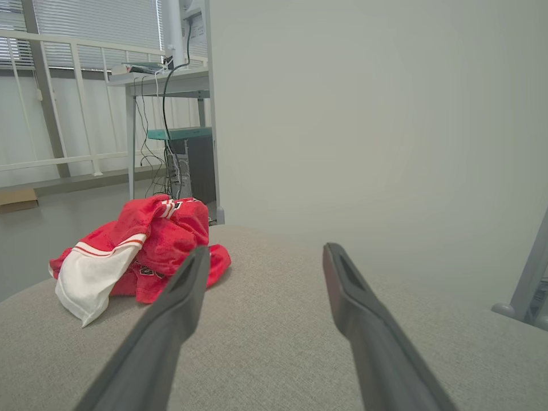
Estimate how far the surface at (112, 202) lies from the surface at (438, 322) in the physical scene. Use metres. ~2.136 meters
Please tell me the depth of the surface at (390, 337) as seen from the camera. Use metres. ~0.066 meters
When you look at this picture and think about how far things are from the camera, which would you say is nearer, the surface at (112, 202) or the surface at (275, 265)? The surface at (275, 265)
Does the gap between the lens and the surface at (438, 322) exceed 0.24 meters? Yes
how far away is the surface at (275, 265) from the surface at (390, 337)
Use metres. ~0.376 meters
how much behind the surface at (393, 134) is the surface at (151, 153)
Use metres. ~1.976 meters
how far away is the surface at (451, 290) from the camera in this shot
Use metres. ~0.621 meters
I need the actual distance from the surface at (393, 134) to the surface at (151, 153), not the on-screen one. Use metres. ~2.450 meters
